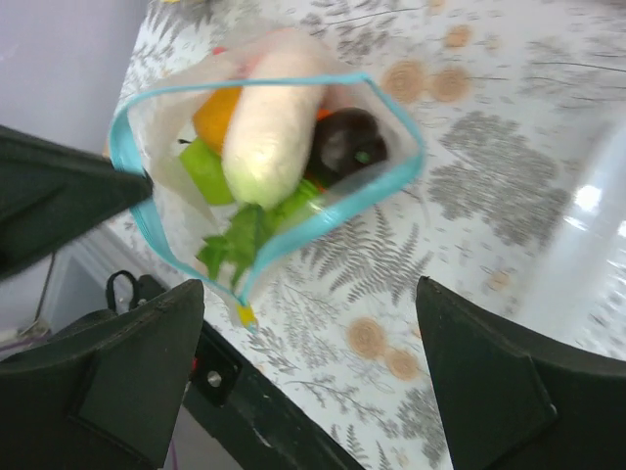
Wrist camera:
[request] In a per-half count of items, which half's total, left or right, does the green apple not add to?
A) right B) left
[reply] A)
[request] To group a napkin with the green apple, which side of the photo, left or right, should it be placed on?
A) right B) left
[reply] B)
